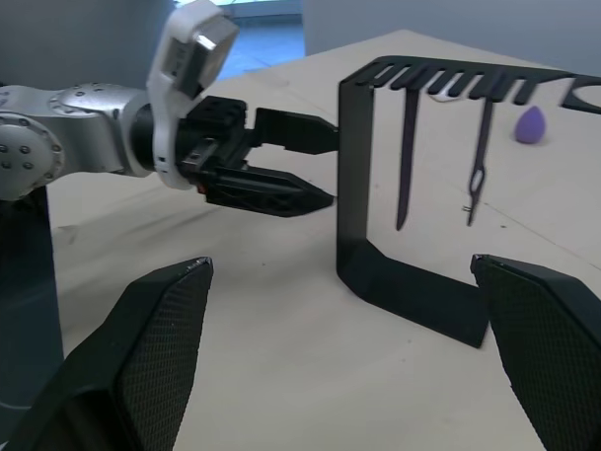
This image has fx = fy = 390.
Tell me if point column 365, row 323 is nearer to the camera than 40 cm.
yes
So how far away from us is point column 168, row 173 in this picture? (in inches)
Close to 10 in.
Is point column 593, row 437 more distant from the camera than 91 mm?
no
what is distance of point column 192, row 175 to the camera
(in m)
0.24 m or so.
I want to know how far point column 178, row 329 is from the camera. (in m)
That's 0.08 m.
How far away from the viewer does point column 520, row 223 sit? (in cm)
I'd estimate 36 cm.
